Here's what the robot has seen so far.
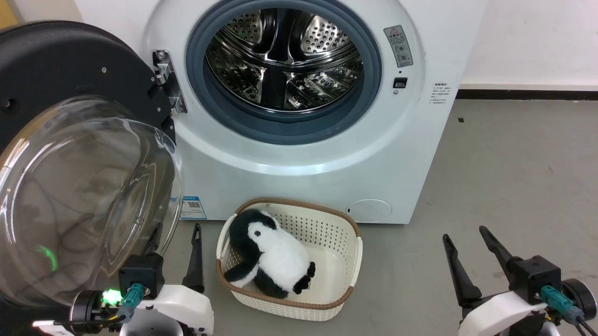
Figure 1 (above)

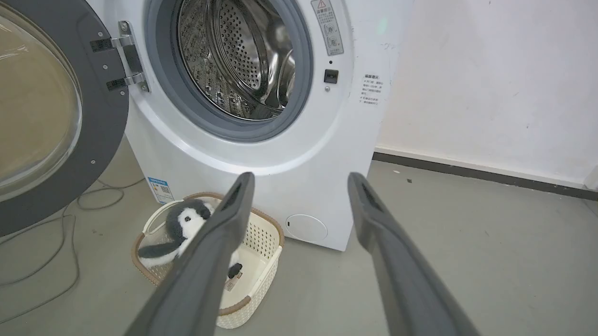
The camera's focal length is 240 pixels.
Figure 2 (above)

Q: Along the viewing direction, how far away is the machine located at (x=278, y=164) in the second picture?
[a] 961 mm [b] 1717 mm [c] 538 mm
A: c
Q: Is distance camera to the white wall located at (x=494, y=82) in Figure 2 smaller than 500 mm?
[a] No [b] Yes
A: a
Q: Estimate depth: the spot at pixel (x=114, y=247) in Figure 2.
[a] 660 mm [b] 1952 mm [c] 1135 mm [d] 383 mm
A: a
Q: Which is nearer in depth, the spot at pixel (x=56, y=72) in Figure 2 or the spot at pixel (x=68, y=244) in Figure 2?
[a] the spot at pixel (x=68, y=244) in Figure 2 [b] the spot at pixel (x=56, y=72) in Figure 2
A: b
